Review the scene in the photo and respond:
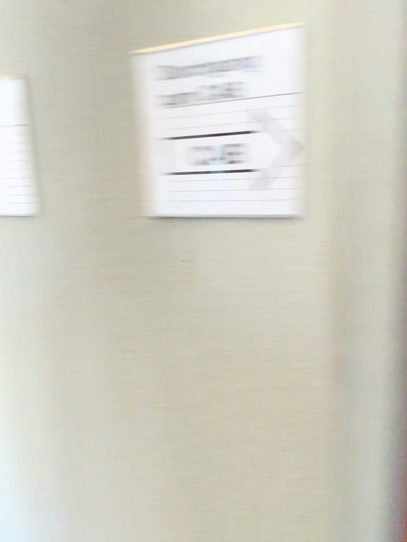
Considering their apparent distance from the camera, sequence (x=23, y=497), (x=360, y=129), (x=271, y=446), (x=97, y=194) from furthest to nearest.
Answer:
(x=23, y=497)
(x=97, y=194)
(x=271, y=446)
(x=360, y=129)

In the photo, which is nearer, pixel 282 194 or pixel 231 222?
pixel 282 194

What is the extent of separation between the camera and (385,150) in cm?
46

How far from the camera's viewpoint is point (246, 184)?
0.57m

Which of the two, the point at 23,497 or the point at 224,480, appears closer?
the point at 224,480

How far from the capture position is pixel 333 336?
21.6 inches

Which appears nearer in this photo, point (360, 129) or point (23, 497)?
point (360, 129)

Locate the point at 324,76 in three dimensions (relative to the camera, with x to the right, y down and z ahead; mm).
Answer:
(134, -208, 496)

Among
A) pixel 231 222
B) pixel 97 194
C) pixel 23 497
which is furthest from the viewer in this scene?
pixel 23 497

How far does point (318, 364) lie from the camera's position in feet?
1.87

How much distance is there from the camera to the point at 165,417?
71 centimetres

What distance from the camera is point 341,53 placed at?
0.47 metres

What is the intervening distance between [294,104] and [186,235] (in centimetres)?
22

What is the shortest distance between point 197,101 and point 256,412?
1.40ft

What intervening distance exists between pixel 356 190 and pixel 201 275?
0.24 metres

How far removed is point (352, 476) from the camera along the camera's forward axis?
0.55 metres

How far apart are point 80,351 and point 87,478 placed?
0.81 ft

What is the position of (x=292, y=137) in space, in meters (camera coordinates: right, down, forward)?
(0.11, -0.15, 0.53)

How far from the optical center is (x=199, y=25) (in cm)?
55

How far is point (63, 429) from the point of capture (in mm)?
815

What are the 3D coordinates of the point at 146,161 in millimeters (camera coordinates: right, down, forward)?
(-78, -144, 623)

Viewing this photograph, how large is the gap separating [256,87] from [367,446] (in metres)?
0.44

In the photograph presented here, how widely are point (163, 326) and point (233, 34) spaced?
0.40 m
